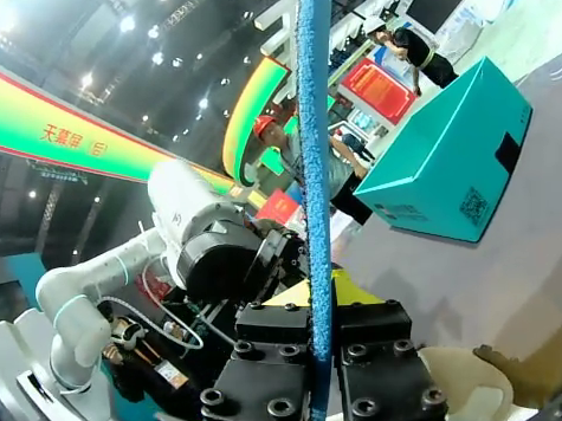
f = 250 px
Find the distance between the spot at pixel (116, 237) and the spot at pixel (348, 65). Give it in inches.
369.5 in
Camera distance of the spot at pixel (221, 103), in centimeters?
707.7 cm
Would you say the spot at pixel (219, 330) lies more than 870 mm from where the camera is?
yes
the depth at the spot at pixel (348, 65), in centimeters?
706.8 cm
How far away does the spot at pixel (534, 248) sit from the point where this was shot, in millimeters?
163 mm
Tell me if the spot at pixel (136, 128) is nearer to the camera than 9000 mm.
yes
